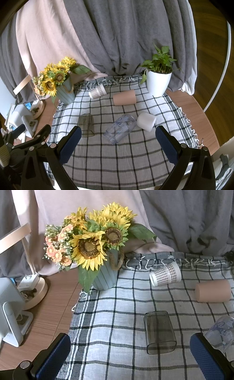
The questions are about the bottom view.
Q1. Which of these is closer to the viewer: the spot at column 181, row 296 or the spot at column 88, row 255?
A1. Should be the spot at column 88, row 255.

Q2. Which of these is closer to the viewer: the spot at column 117, row 334 or the spot at column 32, row 325?
A2. Should be the spot at column 117, row 334.

Q3. Which of these is closer to the viewer: the spot at column 48, row 191 or the spot at column 58, row 244?
A3. Should be the spot at column 58, row 244.

Q4. Between the spot at column 181, row 296 and the spot at column 32, row 325, what's the distance? No need to be exact.
A4. Straight line: 0.51 m.

Q5. Along the viewing direction, how far away is the spot at column 116, row 268? No need to be exact.
A5. 0.45 m or so.

